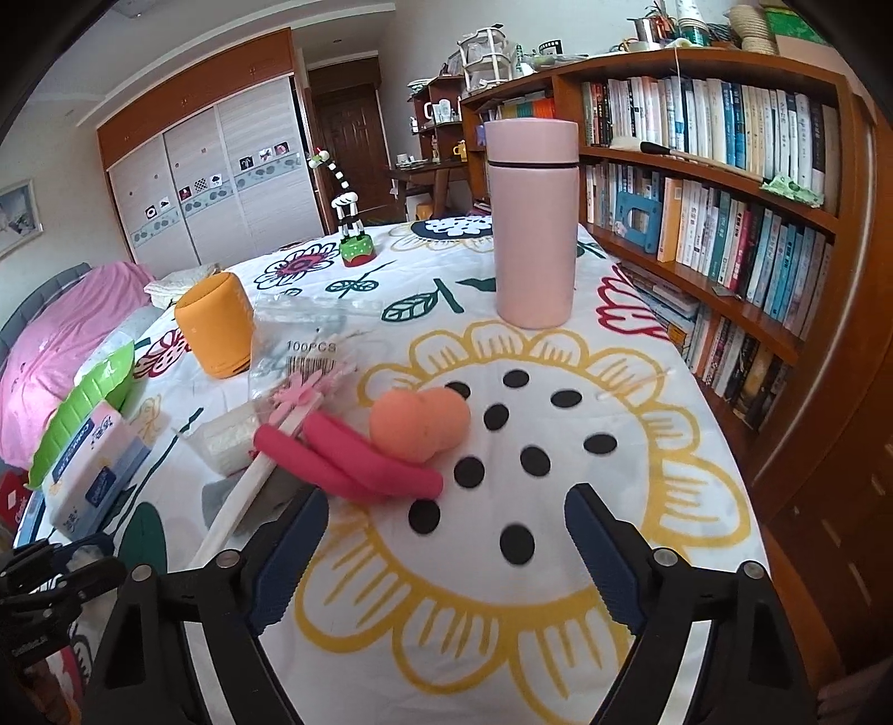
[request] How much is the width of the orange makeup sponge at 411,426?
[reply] 0.034 metres wide.
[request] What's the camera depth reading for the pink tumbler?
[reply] That's 0.168 metres.
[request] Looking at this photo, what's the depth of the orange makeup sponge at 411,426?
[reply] It's 0.155 metres away.
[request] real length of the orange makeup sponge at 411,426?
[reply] 0.051 metres end to end.
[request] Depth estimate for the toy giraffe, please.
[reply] It's about 0.406 metres away.
